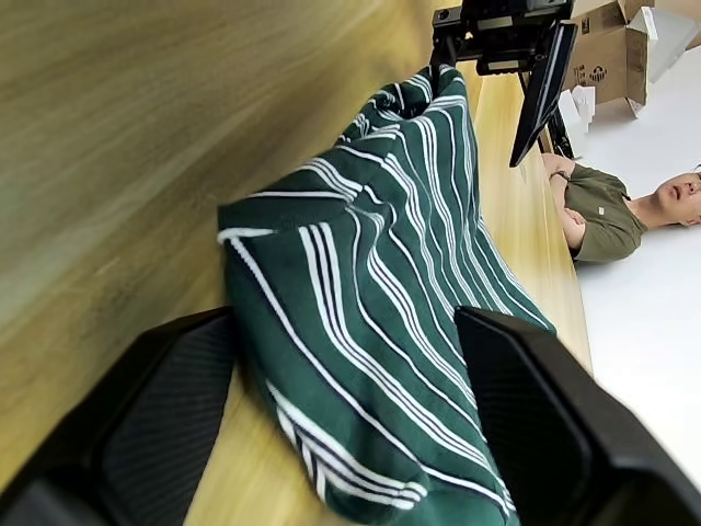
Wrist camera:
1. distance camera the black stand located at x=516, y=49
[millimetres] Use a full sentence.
The z-distance from the camera to the black stand located at x=516, y=49 is 227 mm.
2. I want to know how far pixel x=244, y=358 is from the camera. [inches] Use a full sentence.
The depth of pixel x=244, y=358 is 3.9 in.
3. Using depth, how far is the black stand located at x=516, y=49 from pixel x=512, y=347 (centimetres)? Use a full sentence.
The real-world distance between the black stand located at x=516, y=49 and pixel x=512, y=347 is approximately 24.7 cm.
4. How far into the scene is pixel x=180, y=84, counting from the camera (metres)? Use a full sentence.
From where the picture was taken, pixel x=180, y=84 is about 0.095 m away.
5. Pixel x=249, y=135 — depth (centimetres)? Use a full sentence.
The camera is separated from pixel x=249, y=135 by 11.2 cm.
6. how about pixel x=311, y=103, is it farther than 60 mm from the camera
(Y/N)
Y
